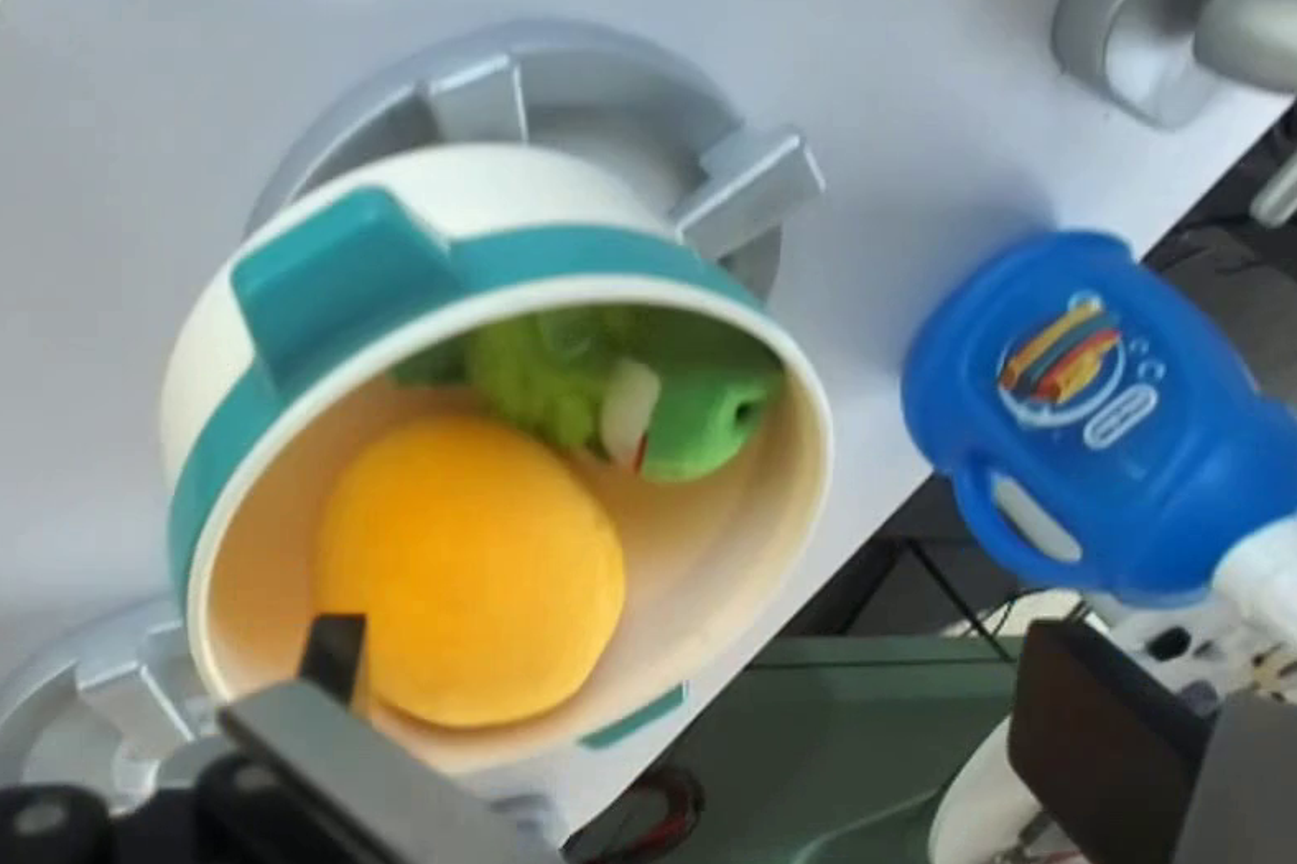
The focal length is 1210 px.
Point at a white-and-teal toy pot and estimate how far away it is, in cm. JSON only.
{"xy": [460, 237], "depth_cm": 18.9}
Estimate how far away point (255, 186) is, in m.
0.247
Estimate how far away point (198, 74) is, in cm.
22.8
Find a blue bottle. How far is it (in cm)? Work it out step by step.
Position in the image: (1103, 435)
Edges: (965, 281), (1262, 625)
Span in pixels = √((1262 − 965)² + (625 − 281)²) = 454 px
Actual span ≈ 10.9 cm
Distance from the camera = focal length × actual span ÷ span in pixels = 1210 × 10.9 ÷ 454 = 29.1 cm
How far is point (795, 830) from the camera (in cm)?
233.3
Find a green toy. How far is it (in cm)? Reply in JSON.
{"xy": [642, 385], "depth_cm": 22.1}
